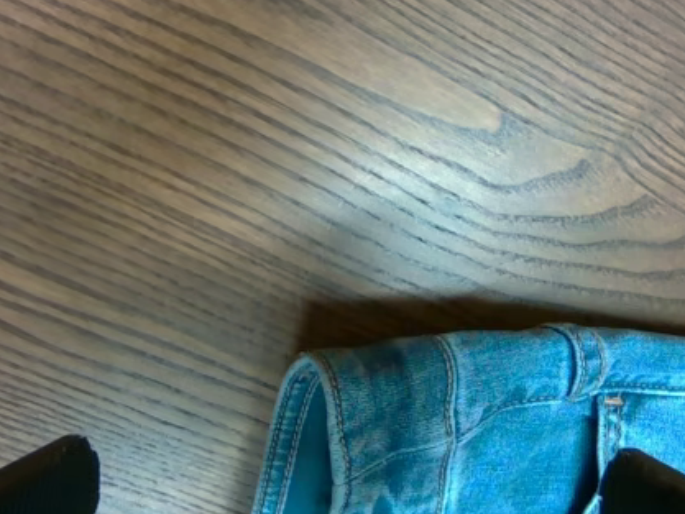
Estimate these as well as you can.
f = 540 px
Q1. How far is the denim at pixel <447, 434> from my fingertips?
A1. 0.092 meters.

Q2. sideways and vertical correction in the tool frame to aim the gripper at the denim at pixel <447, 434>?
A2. Right: 0.032 meters, down: 0.054 meters.

